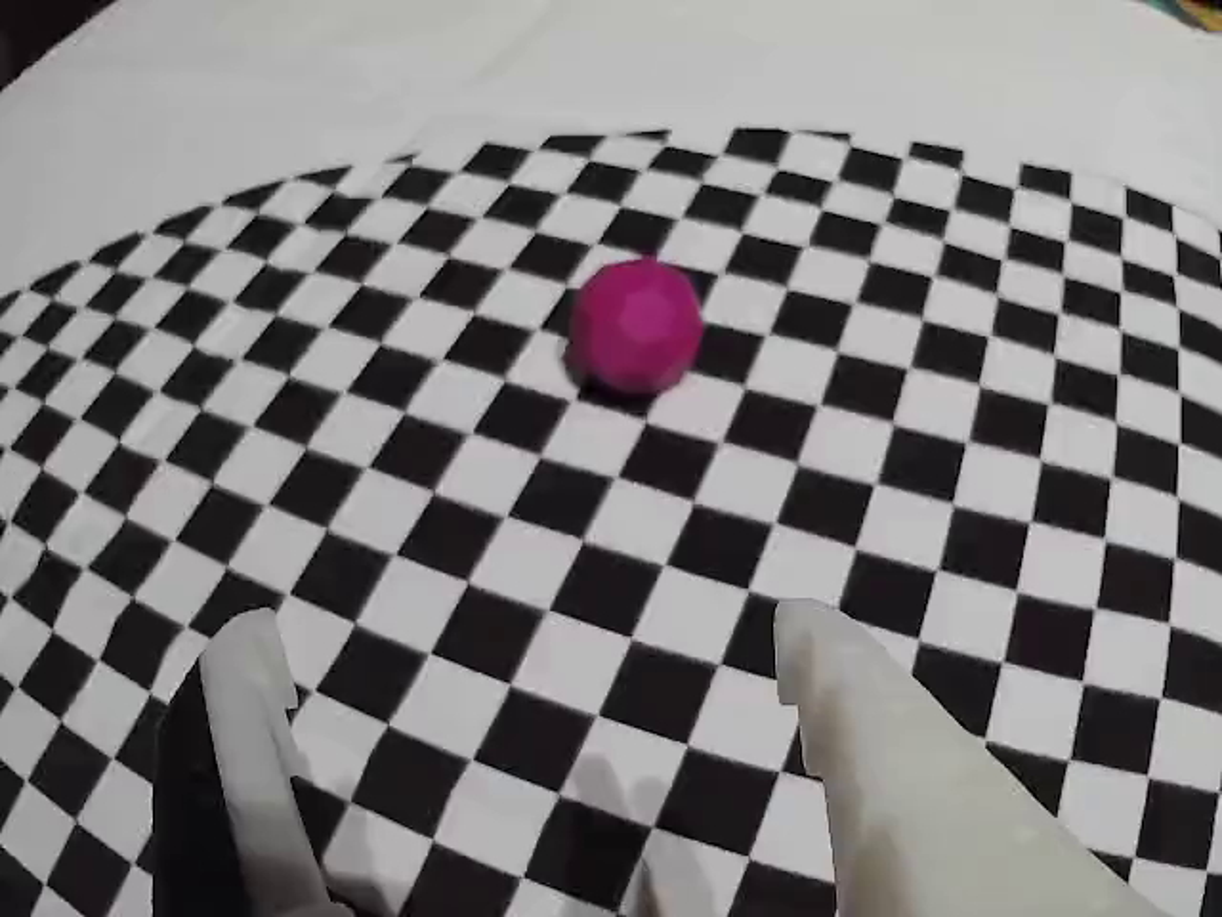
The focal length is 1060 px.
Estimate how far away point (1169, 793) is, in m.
0.196
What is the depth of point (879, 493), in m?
0.252
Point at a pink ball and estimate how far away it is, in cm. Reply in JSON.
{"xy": [634, 333], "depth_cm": 25.2}
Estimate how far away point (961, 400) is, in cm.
27.0
